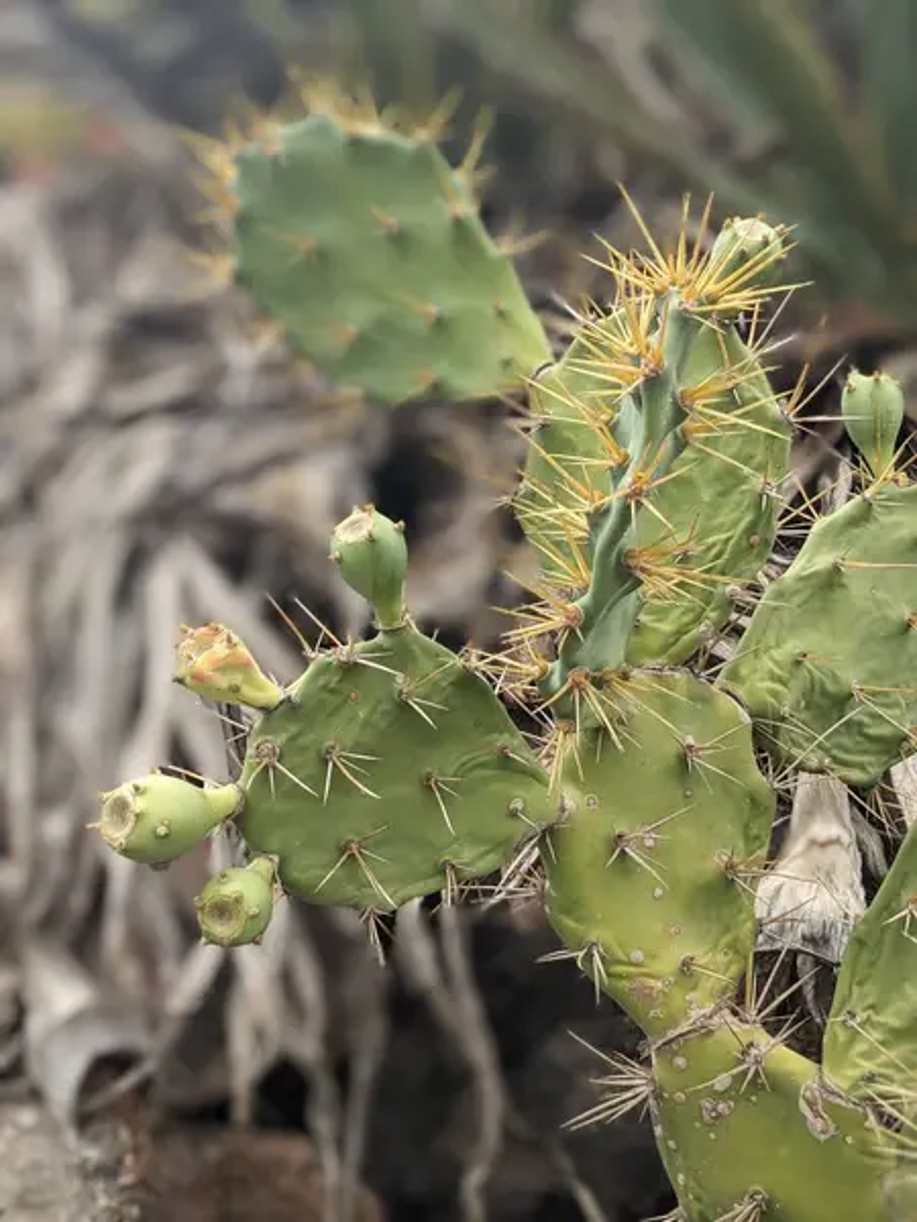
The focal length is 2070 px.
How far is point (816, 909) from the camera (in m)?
0.98
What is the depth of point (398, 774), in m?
0.89
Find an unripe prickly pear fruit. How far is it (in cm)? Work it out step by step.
Location: (164, 817)
Edges: (94, 827), (241, 801)
Size in the image = √((241 - 94)² + (827 - 801)²) = 149 px
True size ≈ 5.8 cm
Distance = focal length · true size / size in the image = 2070 · 5.8 / 149 = 80.6 cm
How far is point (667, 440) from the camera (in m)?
0.86
